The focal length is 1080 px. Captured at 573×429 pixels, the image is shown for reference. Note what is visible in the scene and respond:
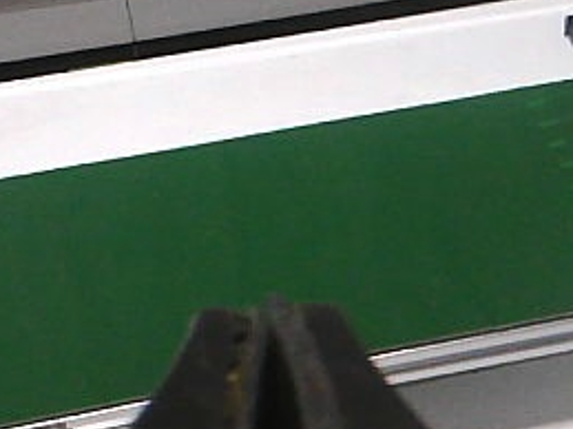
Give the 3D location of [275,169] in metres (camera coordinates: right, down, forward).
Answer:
(-0.005, -0.022, 0.531)

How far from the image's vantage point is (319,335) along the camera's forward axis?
11.0 centimetres

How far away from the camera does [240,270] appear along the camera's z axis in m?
0.485

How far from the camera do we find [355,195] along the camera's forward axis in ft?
1.685

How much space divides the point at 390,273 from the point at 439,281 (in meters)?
0.021

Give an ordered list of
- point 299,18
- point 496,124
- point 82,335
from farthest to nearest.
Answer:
point 299,18 > point 496,124 > point 82,335

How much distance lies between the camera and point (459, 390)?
0.516m

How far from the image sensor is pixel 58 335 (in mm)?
467

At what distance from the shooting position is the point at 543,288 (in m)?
0.465

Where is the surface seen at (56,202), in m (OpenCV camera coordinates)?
(-0.112, -0.006, 0.525)

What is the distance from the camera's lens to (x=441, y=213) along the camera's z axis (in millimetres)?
501

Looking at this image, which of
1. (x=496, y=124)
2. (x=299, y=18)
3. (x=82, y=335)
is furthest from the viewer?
(x=299, y=18)

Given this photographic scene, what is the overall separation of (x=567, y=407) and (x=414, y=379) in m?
0.086

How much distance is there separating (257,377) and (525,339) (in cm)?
36.9

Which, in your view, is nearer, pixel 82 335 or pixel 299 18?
pixel 82 335

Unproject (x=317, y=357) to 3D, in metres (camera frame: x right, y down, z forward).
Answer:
(0.003, 0.013, 0.104)

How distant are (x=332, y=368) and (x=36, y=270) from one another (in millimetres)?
408

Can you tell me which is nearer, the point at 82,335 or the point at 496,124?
the point at 82,335

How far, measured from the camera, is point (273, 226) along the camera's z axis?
1.652 ft

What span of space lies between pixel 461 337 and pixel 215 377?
14.21 inches

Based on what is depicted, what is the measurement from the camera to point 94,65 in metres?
0.723
